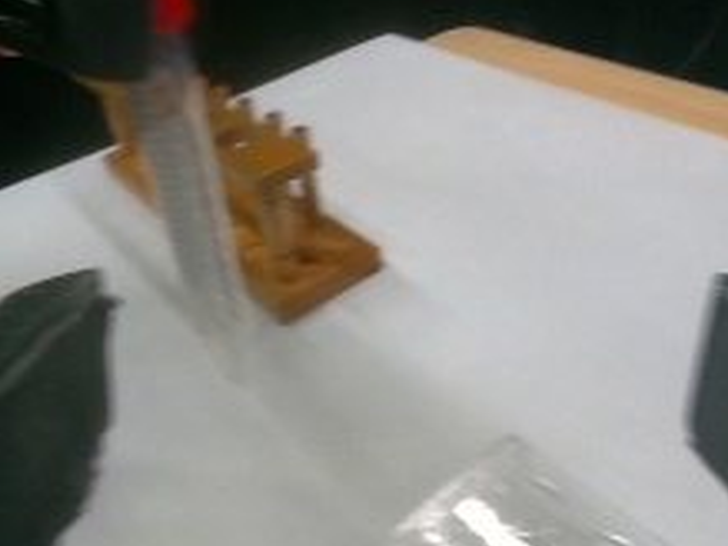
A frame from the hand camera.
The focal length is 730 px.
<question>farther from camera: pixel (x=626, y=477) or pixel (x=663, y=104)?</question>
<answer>pixel (x=663, y=104)</answer>
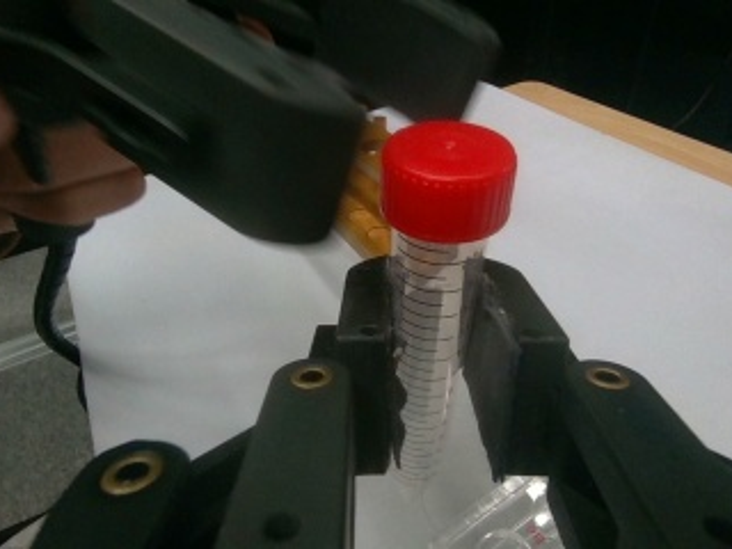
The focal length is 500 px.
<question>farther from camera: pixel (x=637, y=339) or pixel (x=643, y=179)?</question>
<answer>pixel (x=643, y=179)</answer>
